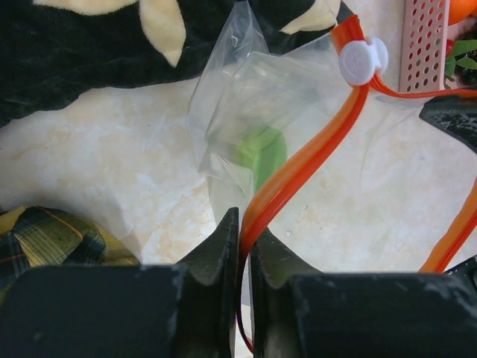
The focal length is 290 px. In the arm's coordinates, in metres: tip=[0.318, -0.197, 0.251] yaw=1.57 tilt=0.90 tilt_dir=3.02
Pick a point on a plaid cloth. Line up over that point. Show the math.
Plaid cloth: at (39, 236)
Spot straight below the gripper: (220, 197)
Error right in the picture ≈ -0.177 m
Error up in the picture ≈ -0.033 m
Picture right, in the arm's axes = (cos(yaw), sin(yaw)) = (cos(1.57), sin(1.57)) = (0.001, 1.000)
Picture up, in the arm's axes = (-sin(yaw), cos(yaw)) = (-1.000, 0.001)
Move = error right × picture right + error up × picture up = -0.177 × (0.001, 1.000) + (-0.033) × (-1.000, 0.001) = (0.033, -0.177) m
New position = tip + move = (0.318, -0.197) + (0.033, -0.177) = (0.351, -0.374) m
Distance to move = √(0.033² + (-0.177)²) = 0.180 m
Lined up before moving (within 0.02 m)? 0.180 ≥ 0.02, so no
